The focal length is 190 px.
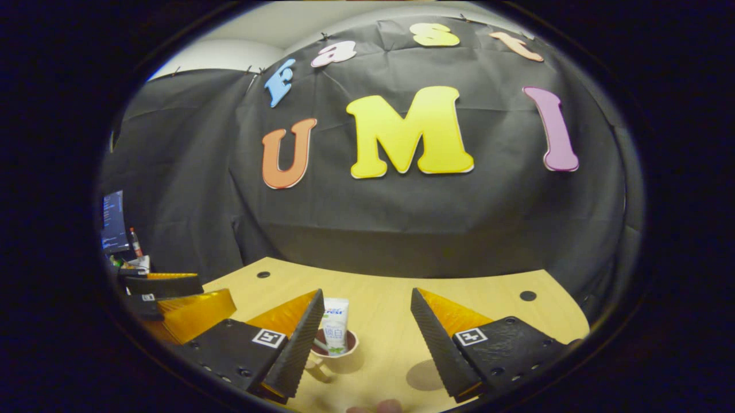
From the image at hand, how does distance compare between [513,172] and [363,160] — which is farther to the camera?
[363,160]

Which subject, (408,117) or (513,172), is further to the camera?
(408,117)

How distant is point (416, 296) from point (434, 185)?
1.250 feet

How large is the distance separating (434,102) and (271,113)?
67.6 cm

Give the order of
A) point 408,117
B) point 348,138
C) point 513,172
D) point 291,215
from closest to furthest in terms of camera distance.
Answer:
point 513,172
point 408,117
point 348,138
point 291,215

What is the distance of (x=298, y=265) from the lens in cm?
60.7

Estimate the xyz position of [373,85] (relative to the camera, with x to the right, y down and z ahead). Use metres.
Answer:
(0.017, -0.479, 0.481)

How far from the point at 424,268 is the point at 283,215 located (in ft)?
1.68

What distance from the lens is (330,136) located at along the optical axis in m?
0.55

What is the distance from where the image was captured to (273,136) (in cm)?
62.5

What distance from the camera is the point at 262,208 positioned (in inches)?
25.96

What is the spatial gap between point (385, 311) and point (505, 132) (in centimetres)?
58.8

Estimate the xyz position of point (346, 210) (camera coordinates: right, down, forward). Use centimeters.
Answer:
(-6.4, -0.5, 53.9)

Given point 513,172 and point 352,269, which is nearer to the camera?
point 513,172

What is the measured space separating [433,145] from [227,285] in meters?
0.80

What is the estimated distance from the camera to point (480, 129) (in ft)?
1.26

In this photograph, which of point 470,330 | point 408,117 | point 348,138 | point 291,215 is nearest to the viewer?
point 470,330

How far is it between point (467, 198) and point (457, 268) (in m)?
0.22

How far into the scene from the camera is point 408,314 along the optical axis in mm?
327

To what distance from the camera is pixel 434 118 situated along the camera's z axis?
1.409 feet

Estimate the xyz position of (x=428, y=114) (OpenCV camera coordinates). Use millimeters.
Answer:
(169, -312, 434)

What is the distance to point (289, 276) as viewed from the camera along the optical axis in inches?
20.66

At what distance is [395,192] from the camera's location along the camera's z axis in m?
0.49
